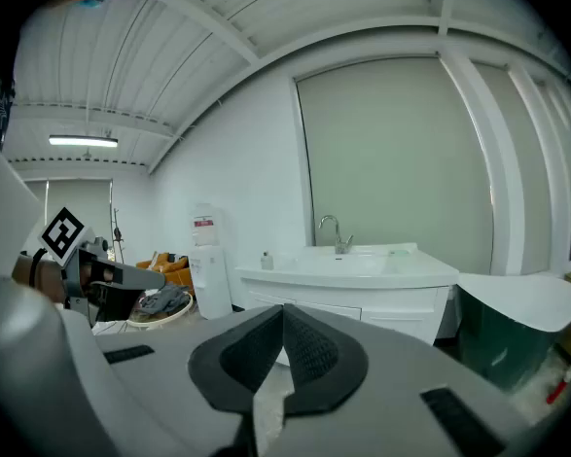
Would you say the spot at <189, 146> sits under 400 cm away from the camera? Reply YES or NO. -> YES
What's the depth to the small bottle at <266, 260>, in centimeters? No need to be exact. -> approximately 78 cm
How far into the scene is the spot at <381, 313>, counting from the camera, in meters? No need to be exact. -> approximately 0.46 m
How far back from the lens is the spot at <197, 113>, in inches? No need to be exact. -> approximately 64 in
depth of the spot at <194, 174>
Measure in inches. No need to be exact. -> approximately 75 in
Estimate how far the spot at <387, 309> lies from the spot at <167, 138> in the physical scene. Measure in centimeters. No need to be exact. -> approximately 348 cm
